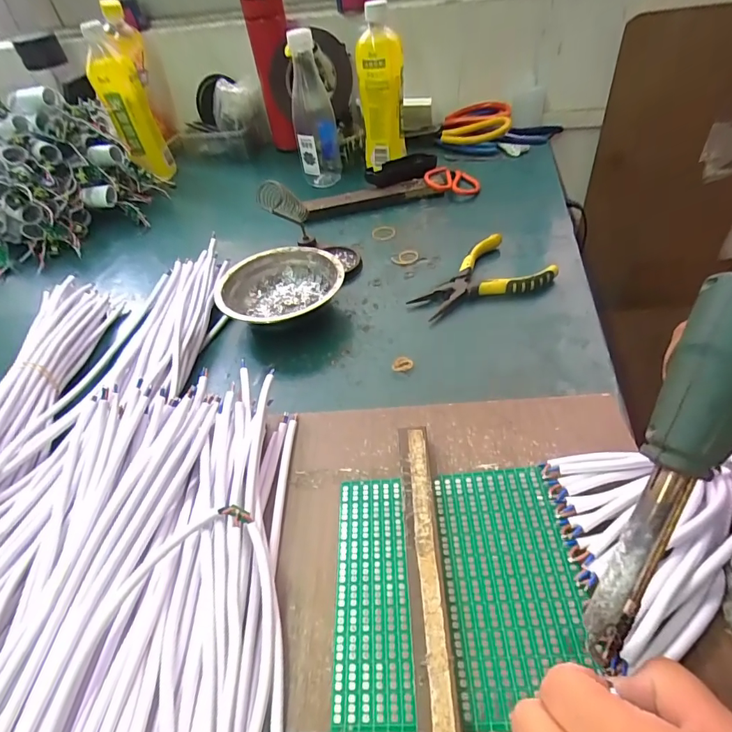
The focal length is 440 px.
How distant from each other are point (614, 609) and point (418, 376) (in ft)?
0.739

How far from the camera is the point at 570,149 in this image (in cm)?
70.3

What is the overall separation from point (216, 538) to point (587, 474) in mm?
232

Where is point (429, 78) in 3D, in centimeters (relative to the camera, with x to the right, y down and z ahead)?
(11.9, -53.8, 81.9)

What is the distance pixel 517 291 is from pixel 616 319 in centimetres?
61.5

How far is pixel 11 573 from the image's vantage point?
0.261 meters

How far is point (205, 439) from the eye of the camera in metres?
0.311

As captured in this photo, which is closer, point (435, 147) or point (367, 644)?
point (367, 644)

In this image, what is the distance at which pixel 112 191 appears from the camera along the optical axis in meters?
0.635

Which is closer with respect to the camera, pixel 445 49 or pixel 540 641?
pixel 540 641

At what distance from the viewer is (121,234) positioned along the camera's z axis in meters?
0.622

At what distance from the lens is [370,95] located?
58.0 centimetres

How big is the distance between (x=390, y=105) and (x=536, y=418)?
485 mm

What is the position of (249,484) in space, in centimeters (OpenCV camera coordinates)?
(-7.7, 7.8, 29.0)

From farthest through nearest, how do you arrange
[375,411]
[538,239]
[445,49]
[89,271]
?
[445,49]
[89,271]
[538,239]
[375,411]

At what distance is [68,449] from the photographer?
0.322 m

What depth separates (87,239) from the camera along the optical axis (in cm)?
61.2

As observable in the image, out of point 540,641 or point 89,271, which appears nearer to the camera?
point 540,641

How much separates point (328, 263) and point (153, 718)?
385mm

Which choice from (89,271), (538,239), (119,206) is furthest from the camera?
(119,206)

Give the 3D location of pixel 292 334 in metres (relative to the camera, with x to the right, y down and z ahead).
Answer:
(-0.073, -0.031, 0.435)

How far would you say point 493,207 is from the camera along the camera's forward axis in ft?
1.844

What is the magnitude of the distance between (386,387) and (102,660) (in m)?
0.259
